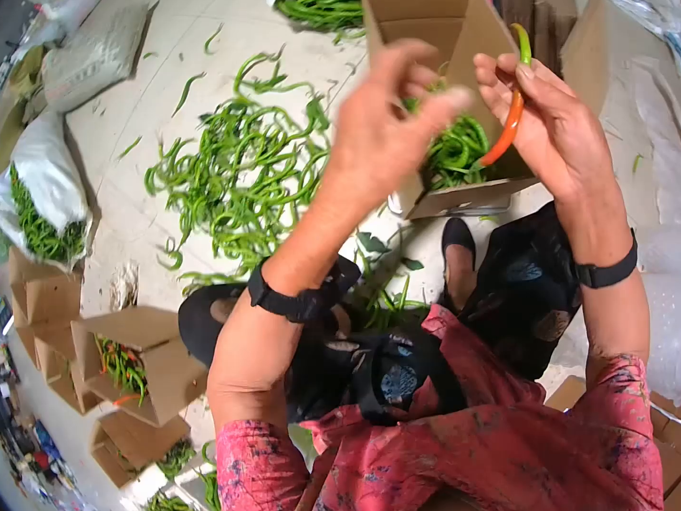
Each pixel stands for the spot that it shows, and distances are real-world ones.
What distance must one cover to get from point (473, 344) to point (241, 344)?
1.057 feet

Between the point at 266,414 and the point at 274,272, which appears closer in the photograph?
the point at 274,272

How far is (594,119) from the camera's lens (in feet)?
0.43

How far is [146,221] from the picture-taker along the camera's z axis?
84.3cm

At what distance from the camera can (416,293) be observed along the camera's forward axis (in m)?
0.72

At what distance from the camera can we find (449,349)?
381 mm

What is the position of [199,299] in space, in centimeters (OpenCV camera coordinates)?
(-19.9, 6.1, 37.4)

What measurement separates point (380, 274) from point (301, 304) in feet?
1.69

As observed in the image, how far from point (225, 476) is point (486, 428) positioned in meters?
0.25

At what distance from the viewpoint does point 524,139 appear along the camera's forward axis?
0.628 ft

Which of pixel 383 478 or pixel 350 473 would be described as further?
pixel 350 473

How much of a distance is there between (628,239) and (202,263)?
0.94 m

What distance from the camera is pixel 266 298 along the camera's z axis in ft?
0.74

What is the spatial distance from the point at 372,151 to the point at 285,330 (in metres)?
0.16

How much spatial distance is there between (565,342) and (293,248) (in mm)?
453

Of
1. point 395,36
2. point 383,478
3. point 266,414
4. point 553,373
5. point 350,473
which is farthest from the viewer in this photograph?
point 553,373

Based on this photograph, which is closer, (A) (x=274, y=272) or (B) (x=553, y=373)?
(A) (x=274, y=272)

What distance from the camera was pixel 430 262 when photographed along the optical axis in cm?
71.4

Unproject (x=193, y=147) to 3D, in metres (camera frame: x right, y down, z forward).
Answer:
(-0.484, -0.340, 0.817)

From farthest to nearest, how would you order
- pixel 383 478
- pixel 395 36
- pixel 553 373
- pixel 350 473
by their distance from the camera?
pixel 553 373 > pixel 395 36 > pixel 350 473 > pixel 383 478

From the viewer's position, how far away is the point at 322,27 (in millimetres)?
731

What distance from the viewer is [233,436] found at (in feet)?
0.70

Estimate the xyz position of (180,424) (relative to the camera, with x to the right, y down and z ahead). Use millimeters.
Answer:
(-630, 639, 863)
